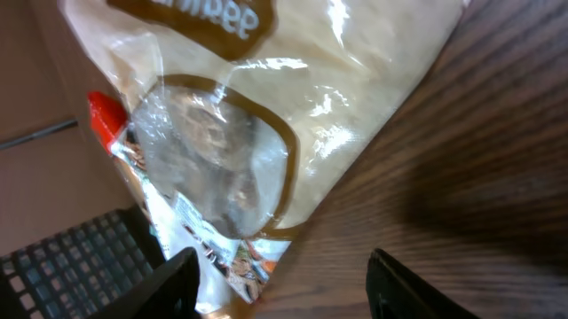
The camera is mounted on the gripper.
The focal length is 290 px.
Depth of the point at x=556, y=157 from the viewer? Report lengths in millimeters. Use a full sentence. Measured from the camera, the point at x=556, y=157 is 67 millimeters away.
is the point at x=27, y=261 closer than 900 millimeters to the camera yes
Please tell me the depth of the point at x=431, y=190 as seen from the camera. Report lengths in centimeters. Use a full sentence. Seen from the camera, the point at x=431, y=190 lies at a depth of 9.5 centimeters.
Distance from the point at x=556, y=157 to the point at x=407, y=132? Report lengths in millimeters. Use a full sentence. The segment joining the point at x=407, y=132 and the point at x=556, y=157 has a length of 36 millimeters.
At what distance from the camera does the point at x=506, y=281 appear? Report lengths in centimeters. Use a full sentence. The camera is separated from the point at x=506, y=281 by 9.0 centimeters.
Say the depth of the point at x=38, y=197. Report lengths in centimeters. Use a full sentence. The range from the camera to the point at x=38, y=197 is 90.3 centimeters.
